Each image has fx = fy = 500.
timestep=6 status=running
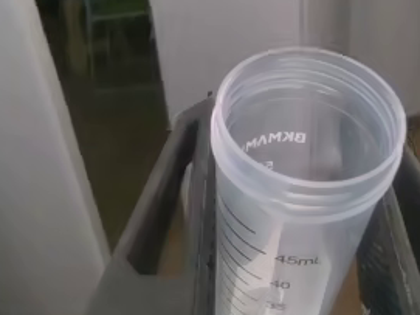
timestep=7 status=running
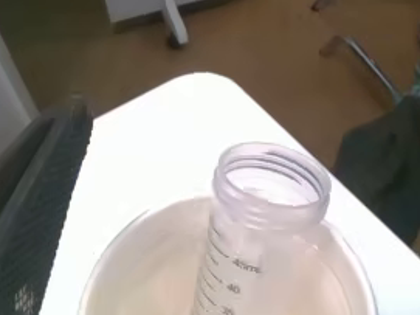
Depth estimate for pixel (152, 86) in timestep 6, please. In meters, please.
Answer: 2.67
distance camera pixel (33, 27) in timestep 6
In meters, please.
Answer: 0.80
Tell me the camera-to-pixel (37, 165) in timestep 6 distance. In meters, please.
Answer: 0.94
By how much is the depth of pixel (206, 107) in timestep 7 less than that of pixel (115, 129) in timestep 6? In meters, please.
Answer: 2.04
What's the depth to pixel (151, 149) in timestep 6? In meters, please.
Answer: 2.17
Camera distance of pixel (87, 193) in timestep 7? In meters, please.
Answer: 0.26
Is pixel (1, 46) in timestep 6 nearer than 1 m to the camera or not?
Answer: yes
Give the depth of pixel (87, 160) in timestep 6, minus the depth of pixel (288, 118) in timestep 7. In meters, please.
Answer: 0.95
